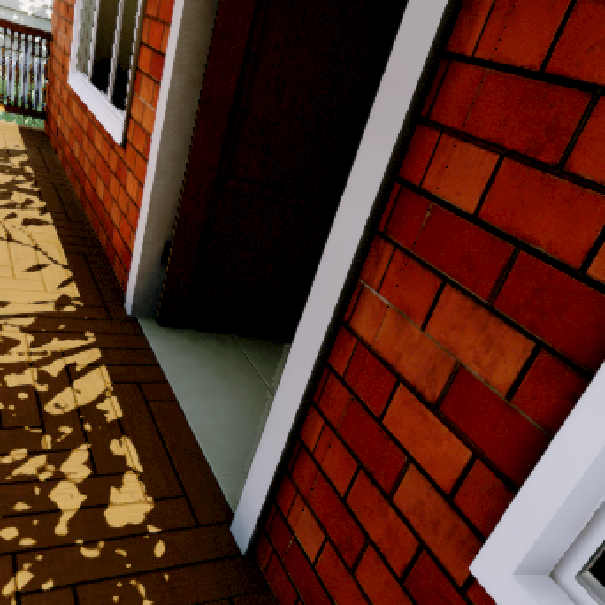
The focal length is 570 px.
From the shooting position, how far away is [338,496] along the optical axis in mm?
1417

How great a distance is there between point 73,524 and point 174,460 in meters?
0.48

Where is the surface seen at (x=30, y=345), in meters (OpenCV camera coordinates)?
(-1.23, 0.20, 2.47)

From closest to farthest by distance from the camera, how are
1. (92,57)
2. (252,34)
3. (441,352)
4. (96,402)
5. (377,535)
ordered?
(441,352) → (377,535) → (96,402) → (252,34) → (92,57)

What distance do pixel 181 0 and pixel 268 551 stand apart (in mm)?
2210

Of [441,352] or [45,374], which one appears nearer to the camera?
[441,352]

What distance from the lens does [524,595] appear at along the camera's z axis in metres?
0.93

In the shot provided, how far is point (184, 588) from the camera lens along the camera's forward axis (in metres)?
1.57

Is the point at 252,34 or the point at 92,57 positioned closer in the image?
the point at 252,34

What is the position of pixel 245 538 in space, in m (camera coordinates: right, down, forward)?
(-0.19, 0.77, 1.75)

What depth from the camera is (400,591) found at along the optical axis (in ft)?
3.95

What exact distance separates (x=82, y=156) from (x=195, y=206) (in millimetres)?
2071

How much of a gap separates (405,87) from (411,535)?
0.95 m

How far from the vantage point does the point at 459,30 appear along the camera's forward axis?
121 cm

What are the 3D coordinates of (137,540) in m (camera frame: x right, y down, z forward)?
(-0.52, 0.76, 1.68)

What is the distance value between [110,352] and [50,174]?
9.42 feet

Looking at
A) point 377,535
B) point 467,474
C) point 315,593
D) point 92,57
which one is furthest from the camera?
point 92,57

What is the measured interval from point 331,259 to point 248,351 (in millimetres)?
1684

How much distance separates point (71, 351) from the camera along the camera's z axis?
253 cm

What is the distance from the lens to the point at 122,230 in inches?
131

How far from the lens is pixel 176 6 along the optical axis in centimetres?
256

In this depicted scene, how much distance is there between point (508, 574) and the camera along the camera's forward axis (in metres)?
0.95

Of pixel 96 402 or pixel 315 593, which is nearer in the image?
pixel 315 593
